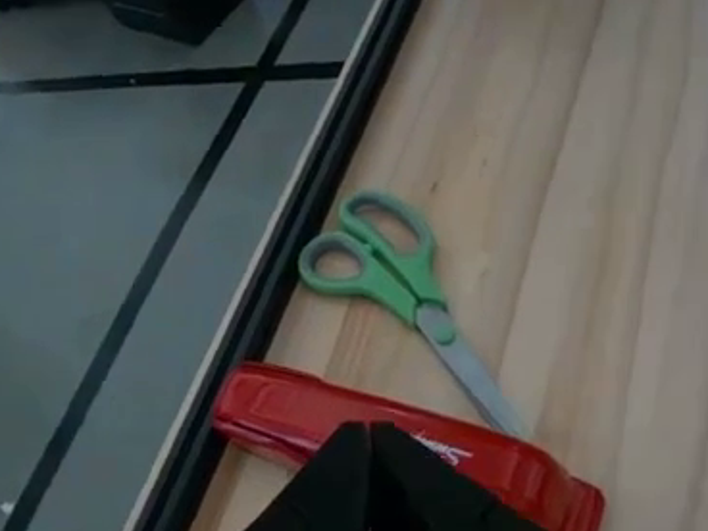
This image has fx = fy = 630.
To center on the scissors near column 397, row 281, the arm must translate right.
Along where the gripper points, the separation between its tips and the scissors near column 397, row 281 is 239 mm.
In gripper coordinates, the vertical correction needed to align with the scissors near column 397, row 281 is 28 mm down.
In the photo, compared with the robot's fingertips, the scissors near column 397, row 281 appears higher.
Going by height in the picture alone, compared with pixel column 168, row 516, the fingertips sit higher.
